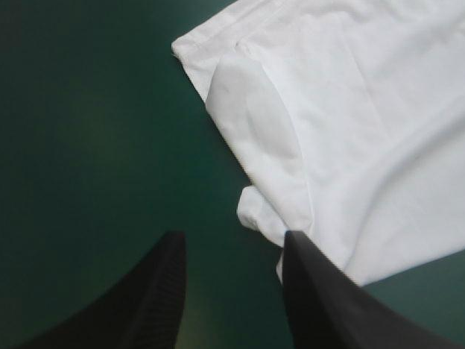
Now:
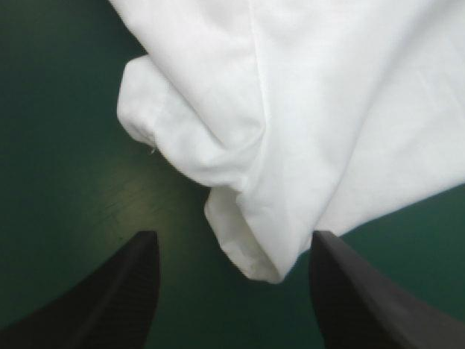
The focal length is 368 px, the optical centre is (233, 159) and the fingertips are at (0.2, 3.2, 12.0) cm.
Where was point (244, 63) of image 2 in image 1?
[302, 190]
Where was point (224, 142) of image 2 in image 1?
[291, 227]
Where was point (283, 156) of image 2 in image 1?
[321, 238]
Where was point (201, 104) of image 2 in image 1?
[280, 208]
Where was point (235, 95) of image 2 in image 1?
[297, 205]
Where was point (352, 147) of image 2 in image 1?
[358, 237]
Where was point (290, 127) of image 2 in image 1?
[324, 224]
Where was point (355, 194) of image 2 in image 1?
[361, 265]
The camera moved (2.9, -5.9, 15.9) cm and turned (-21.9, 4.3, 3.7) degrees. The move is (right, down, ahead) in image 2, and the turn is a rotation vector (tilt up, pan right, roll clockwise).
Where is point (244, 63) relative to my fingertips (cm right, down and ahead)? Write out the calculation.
Same point in image 1: (302, 190)
Lens distortion: small
Corrected for the turn = (302, 190) rotated by (21.9, -4.3, -3.7) degrees = (273, 43)
Shift in x = 273 - 244 = 29 px
Pixels from centre = 273 - 233 = 40 px
Depth = (focal length × move right - pixels from centre × move ahead) / shift = (368 × 2.9 - 40 × 15.9) / 29 = (1067.2 - 636) / 29 = 431.2 / 29 = 14.9 cm
Right of the camera = (x - centre x) × depth / focal length = (244 - 233) × 14.9 / 368 = 0.4 cm
Down from the camera = (y - centre y) × depth / focal length = (63 - 159) × 14.9 / 368 = -3.9 cm
From the fingertips = (right, down, depth) - fingertips = (0.4, -3.9, 14.9) - (0.2, 3.2, 12.0) = (0.2, -7.1, 2.9) cm
Is that point where the fingertips would close? no
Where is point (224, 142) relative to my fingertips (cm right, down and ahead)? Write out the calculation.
Same point in image 1: (291, 227)
Lens distortion: small
Corrected for the turn = (291, 227) rotated by (21.9, -4.3, -3.7) degrees = (263, 82)
Shift in y = 82 - 142 = -60 px
Pixels from centre = 82 - 159 = -77 px
Depth = (focal length × move down - pixels from centre × move ahead) / shift = (368 × (-5.9) - (-77) × 15.9) / (-60) = (-2171.2 - (-1224.3)) / (-60) = -946.9 / (-60) = 15.8 cm
Right of the camera = (x - centre x) × depth / focal length = (224 - 233) × 15.8 / 368 = -0.4 cm
Down from the camera = (y - centre y) × depth / focal length = (142 - 159) × 15.8 / 368 = -0.7 cm
From the fingertips = (right, down, depth) - fingertips = (-0.4, -0.7, 15.8) - (0.2, 3.2, 12.0) = (-0.6, -3.9, 3.8) cm
Is that point where the fingertips would close? no
